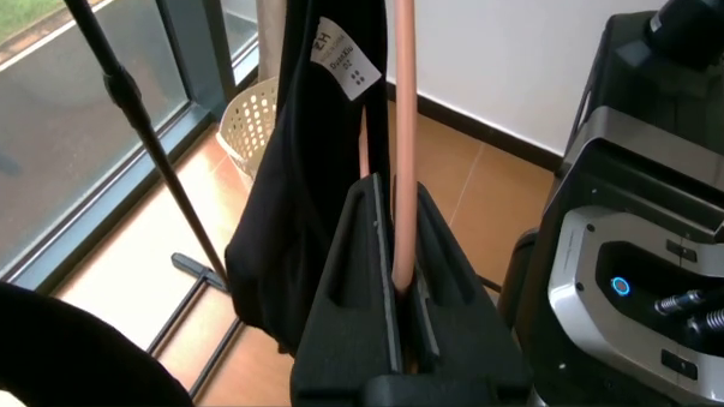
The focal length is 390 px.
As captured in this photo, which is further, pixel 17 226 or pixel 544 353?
pixel 17 226

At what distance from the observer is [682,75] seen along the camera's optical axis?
1.491 feet

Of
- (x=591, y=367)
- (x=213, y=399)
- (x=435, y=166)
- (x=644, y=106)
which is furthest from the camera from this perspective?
(x=435, y=166)

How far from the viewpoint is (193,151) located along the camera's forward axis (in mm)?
1431

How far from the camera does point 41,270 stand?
42.93 inches

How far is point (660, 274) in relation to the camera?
34.0 centimetres

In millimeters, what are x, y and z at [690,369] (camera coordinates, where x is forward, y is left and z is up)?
(292, -247, -125)

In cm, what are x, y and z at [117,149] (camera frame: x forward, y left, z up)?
(127.4, 81.3, 18.0)

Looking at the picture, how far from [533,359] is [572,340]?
0.038m

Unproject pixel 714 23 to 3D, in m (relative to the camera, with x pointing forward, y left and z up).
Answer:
(0.403, -0.364, 0.186)

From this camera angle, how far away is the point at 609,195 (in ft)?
1.278

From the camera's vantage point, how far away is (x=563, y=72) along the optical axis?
48.14 inches

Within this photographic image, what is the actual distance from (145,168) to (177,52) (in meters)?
0.402

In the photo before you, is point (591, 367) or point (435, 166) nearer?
point (591, 367)

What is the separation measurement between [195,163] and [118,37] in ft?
1.516

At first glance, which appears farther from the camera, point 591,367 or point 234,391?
point 234,391

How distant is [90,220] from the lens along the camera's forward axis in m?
1.186

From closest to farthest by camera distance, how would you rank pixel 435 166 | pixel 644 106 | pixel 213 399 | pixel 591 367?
1. pixel 591 367
2. pixel 644 106
3. pixel 213 399
4. pixel 435 166

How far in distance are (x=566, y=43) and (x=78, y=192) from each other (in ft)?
5.135

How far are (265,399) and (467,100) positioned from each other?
3.967ft

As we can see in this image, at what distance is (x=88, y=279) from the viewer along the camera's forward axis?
1143 mm

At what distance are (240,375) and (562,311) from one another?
971mm

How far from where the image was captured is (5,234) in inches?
41.68
